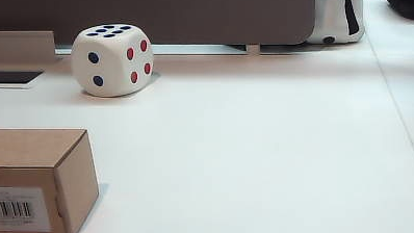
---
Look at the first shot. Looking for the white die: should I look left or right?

Left

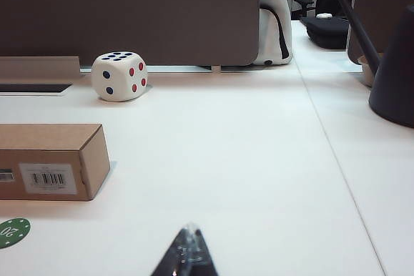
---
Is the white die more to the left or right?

Left

